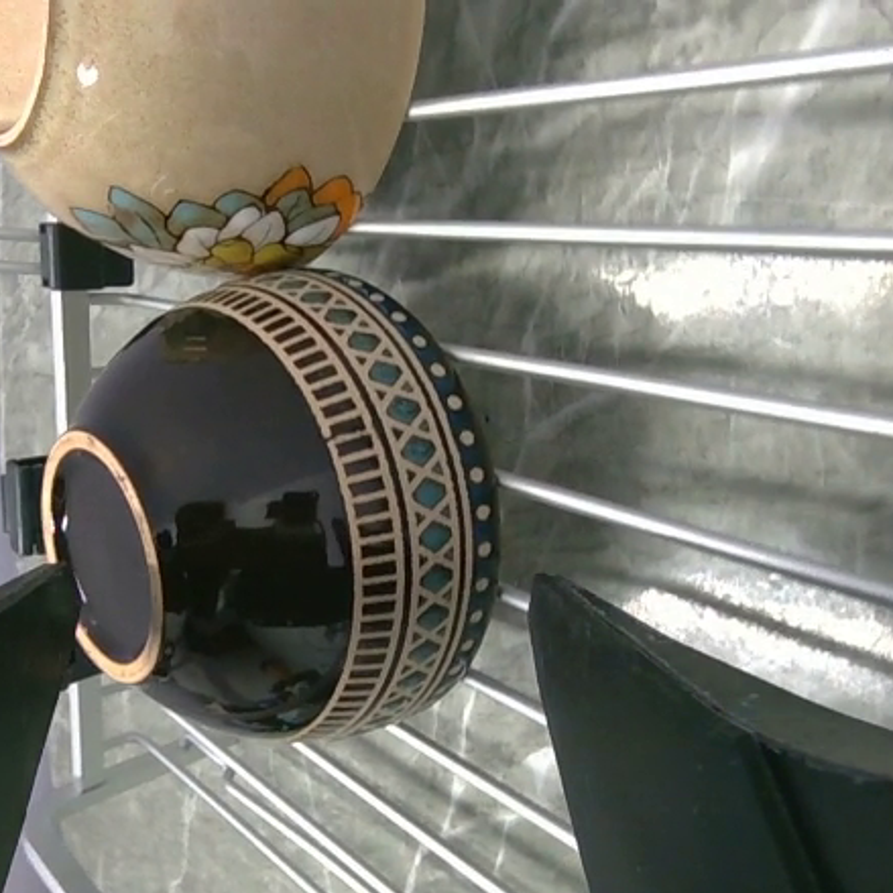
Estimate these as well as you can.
left or right of the jaws: the dish rack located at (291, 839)
left
Where's the tan bowl located at (202, 133) relative to the claw, left or right?
left
What's the sideways correction so the jaws line up with the dark patterned bowl located at (269, 499)? In inches, please. Number only. Positive means right.
-0.2
how much further does the gripper need to advance to be level with the dish rack
In inches, please. Number only.
0.6
Along the gripper's forward direction, how far do the fingertips have left to the dark patterned bowl located at (269, 499)? In inches, please. Number only.
0.3
